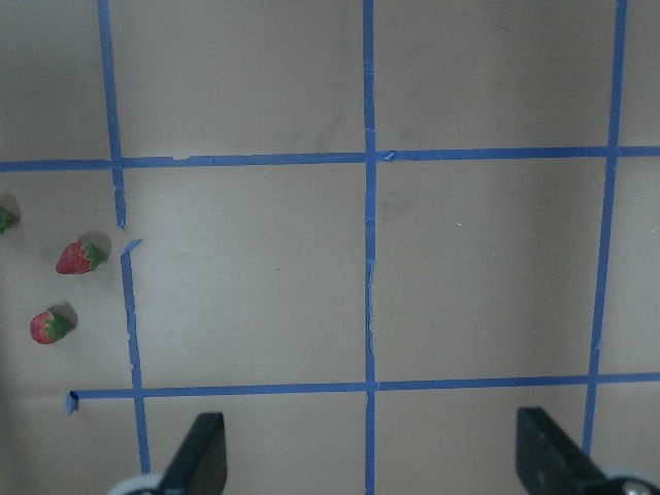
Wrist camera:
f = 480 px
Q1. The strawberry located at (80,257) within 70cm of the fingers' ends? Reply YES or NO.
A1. YES.

